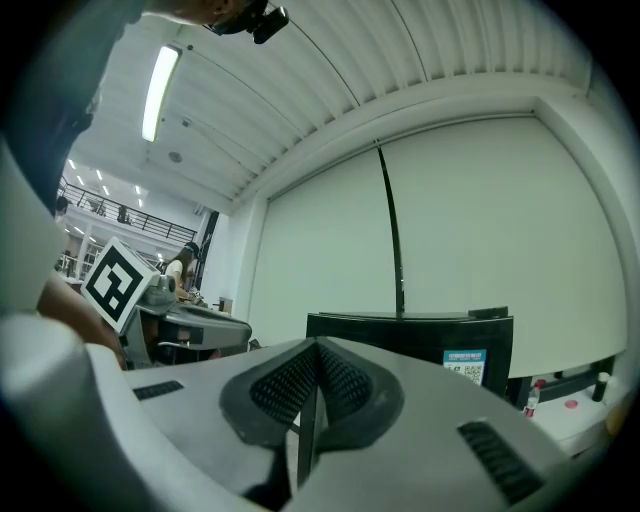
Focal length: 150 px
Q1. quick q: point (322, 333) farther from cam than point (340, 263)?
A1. Nope

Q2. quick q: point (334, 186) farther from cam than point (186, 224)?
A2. Nope

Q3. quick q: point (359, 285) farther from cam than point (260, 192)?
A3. Nope

